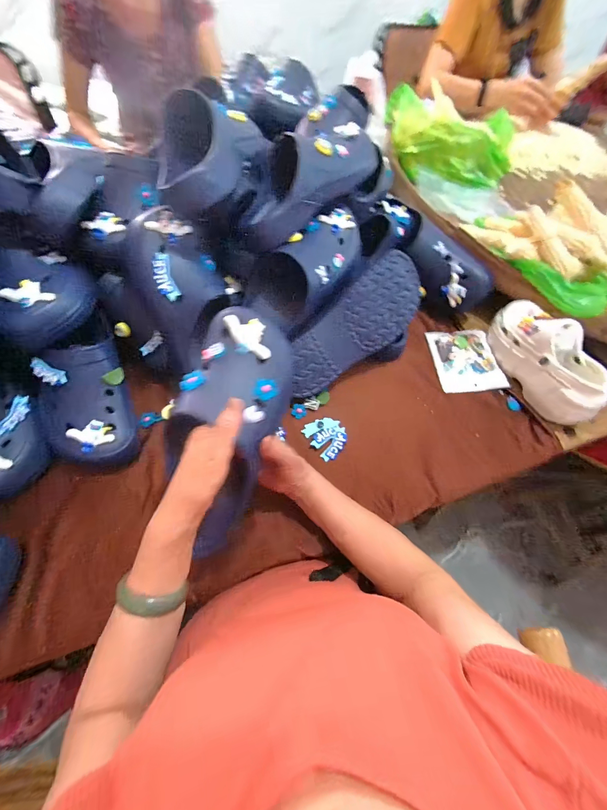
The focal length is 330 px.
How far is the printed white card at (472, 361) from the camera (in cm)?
63.4
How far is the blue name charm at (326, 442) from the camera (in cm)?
53.5
